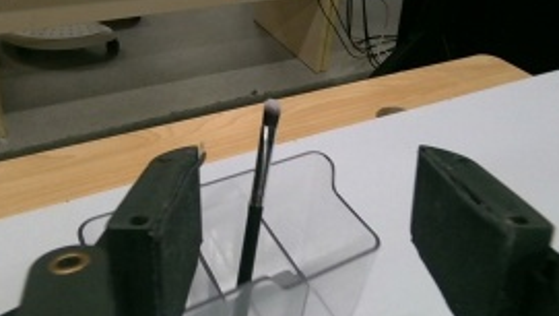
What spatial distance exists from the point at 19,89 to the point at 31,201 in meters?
1.427

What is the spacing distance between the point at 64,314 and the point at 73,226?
0.951 feet

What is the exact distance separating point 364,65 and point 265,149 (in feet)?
5.887

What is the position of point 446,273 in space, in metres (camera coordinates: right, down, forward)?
(0.033, 0.023, 0.091)

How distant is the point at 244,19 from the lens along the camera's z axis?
7.216ft

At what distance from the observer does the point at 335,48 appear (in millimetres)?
1836

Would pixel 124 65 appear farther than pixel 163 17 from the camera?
No

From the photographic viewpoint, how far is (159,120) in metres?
1.483

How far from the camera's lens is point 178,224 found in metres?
0.080

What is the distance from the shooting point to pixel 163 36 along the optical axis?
77.84 inches

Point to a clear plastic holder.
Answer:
(279, 269)

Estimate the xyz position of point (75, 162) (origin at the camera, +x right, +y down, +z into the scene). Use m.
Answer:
(-0.185, 0.004, 0.398)

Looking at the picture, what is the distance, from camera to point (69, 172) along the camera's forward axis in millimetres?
386

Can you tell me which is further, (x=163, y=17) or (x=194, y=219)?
(x=163, y=17)

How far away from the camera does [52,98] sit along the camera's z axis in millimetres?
1534

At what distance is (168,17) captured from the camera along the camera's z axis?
7.016 ft

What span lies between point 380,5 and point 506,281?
6.534 ft

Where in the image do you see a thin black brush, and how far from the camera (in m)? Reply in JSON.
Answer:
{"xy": [254, 238], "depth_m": 0.225}

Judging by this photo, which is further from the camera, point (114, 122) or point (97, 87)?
point (97, 87)
